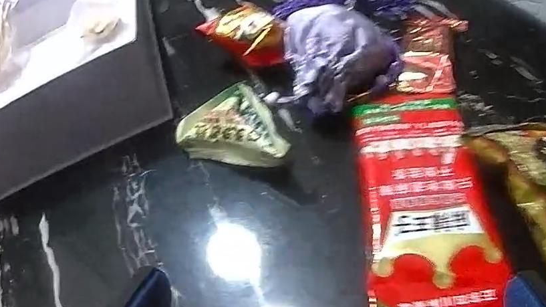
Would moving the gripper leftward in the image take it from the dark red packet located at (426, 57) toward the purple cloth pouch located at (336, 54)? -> yes
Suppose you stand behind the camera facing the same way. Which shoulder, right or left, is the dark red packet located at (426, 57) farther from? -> left
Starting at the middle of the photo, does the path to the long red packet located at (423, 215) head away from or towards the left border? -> away from
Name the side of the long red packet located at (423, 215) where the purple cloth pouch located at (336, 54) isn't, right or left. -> right
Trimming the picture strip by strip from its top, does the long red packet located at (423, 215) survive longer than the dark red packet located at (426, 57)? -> yes
